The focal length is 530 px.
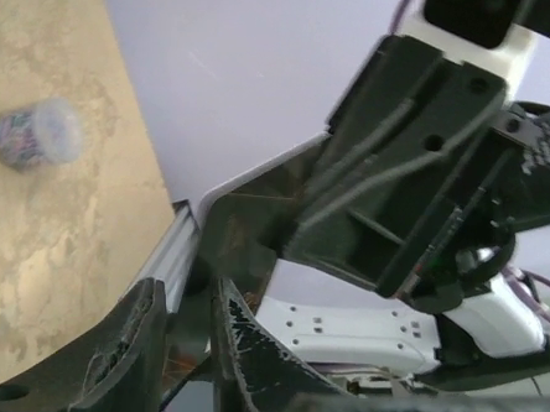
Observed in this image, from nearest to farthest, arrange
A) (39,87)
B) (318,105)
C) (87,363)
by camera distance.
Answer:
1. (87,363)
2. (39,87)
3. (318,105)

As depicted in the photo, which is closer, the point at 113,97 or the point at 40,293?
the point at 40,293

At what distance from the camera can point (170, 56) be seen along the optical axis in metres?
0.73

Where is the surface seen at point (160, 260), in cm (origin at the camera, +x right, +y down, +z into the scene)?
(-15.5, 7.3, 70.3)

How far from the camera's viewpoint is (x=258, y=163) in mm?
785

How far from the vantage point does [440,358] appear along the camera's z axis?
1.839ft

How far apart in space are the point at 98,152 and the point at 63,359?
0.56 metres

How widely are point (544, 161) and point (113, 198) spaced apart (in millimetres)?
473

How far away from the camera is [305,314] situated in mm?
551

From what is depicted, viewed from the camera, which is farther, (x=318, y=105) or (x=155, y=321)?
(x=318, y=105)

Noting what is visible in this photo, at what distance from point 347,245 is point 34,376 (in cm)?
16.3

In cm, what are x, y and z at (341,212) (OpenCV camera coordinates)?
(2.3, 0.2, 19.4)

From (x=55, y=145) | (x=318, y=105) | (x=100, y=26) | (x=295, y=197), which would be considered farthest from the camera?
(x=318, y=105)

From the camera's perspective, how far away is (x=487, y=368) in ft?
1.79

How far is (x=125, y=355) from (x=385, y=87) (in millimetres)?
173

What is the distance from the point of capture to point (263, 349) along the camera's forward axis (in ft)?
0.30

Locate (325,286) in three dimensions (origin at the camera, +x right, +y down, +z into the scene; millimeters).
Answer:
(73, 122, 825)

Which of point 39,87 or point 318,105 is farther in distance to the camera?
point 318,105

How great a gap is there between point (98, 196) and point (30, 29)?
0.628ft

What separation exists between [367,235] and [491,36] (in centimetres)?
10.5

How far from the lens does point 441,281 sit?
13.87 inches

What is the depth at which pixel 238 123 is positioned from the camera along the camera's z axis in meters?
0.76

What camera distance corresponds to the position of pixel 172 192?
819 millimetres
